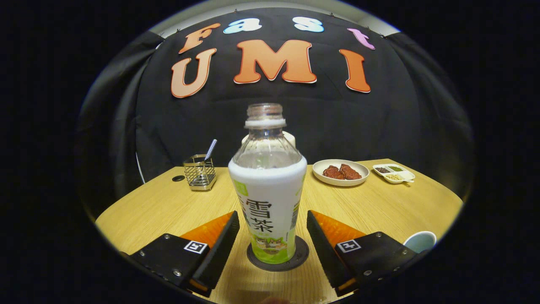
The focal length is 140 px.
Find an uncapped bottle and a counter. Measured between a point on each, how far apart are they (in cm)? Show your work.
Uncapped bottle: pixel (268, 185), depth ≈ 8.3 cm
Counter: pixel (380, 207), depth ≈ 22.9 cm
Gap in the image plane ≈ 27.6 cm
Depth gap = 22.9 − 8.3 = 14.6 cm
Straight-line distance = √(gap in the image plane² + depth gap²) = √(27.6² + 14.6²) = 31.2 cm
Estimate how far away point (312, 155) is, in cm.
57.4
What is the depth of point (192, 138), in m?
0.560
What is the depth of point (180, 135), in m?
0.557
